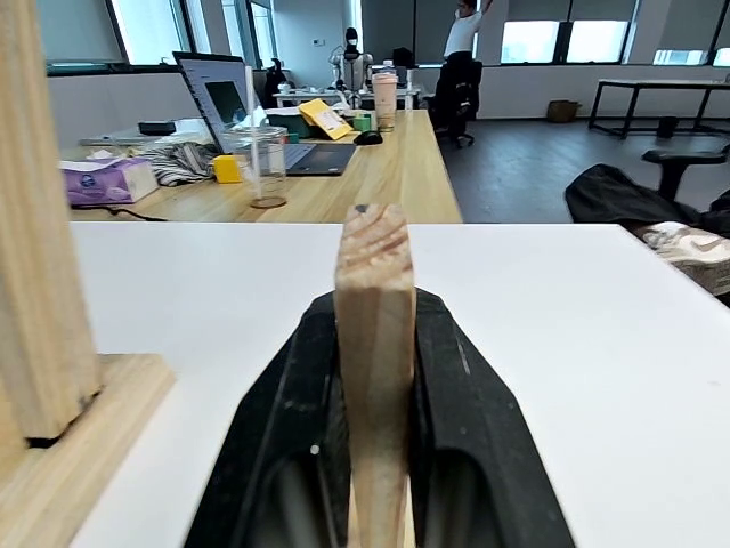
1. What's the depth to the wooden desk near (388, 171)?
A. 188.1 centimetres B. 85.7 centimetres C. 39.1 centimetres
B
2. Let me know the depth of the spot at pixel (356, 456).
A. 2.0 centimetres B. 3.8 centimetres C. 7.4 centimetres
C
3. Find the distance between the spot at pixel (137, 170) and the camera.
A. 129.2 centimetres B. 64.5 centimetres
B
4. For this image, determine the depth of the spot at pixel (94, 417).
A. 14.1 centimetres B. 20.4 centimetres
B
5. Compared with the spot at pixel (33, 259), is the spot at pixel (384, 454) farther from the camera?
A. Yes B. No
B
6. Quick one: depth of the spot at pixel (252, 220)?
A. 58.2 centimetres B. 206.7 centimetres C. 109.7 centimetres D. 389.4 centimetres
A
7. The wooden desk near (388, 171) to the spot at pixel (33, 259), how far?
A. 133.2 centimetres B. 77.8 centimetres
B
